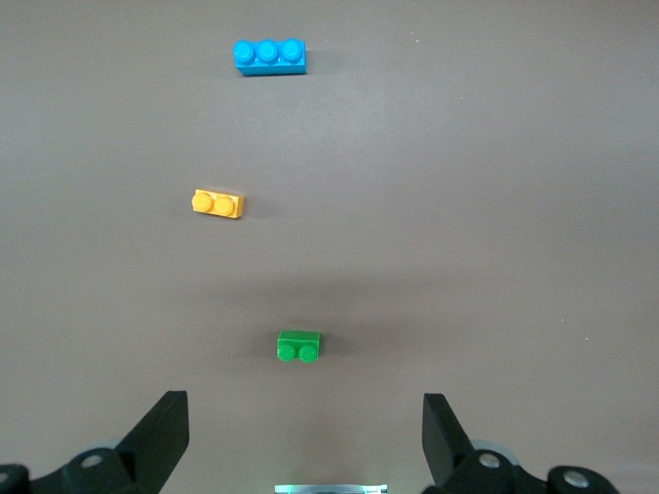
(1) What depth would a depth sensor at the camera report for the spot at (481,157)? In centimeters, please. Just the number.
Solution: 59.2
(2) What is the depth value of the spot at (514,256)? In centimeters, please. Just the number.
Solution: 61.7
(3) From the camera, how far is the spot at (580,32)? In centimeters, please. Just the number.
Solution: 56.1
